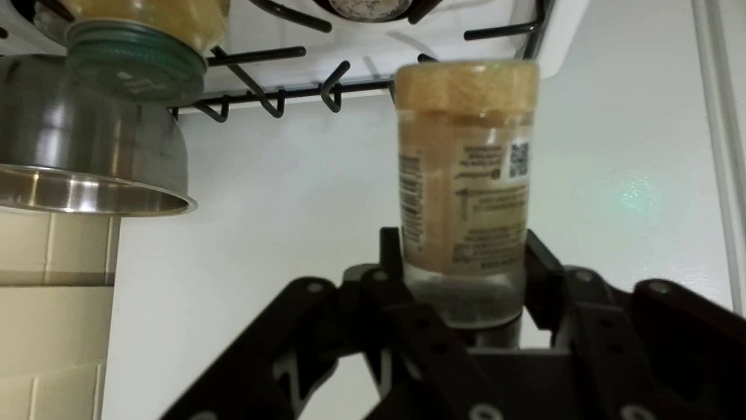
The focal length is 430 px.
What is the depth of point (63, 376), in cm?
51.5
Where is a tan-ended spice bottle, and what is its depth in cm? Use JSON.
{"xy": [467, 100], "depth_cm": 11.5}
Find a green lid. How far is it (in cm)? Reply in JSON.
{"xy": [128, 60], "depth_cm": 13.5}
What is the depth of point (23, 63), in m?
0.275
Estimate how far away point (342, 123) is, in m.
0.469
